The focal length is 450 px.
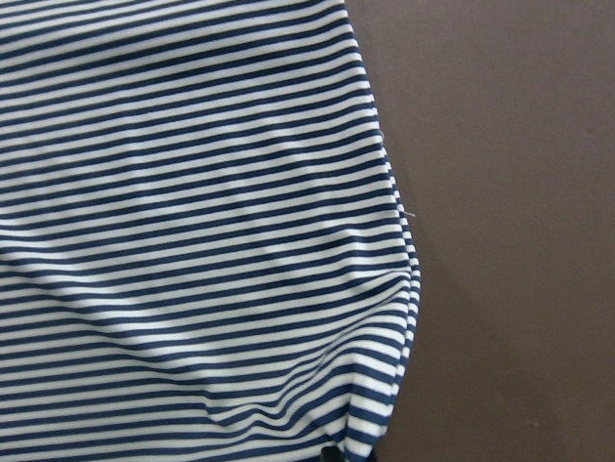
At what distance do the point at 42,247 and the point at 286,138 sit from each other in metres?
0.128

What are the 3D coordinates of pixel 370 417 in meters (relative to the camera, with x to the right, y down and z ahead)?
(0.023, 0.068, 0.164)

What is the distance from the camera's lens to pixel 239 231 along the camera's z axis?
0.208 meters

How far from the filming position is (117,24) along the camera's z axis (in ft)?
0.721

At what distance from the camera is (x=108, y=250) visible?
0.215 metres

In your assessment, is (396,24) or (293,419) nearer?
(293,419)

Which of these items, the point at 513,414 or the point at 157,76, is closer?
the point at 513,414

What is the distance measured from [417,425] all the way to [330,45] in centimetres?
17.7

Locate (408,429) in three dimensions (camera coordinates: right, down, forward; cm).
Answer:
(4.5, 8.8, 20.0)

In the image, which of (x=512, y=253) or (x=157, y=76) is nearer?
(x=512, y=253)

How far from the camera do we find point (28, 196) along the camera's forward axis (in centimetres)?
22.3

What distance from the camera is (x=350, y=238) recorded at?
199 mm

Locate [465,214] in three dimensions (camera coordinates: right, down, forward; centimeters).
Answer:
(7.1, -0.7, 20.2)

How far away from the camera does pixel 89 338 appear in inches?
8.10

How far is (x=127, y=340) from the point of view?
0.661ft

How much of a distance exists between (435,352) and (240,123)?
0.138m

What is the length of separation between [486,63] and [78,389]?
236mm

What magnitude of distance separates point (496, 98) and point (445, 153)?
0.111ft

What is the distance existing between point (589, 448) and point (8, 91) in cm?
32.1

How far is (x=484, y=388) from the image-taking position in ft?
0.650

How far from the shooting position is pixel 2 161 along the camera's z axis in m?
0.225
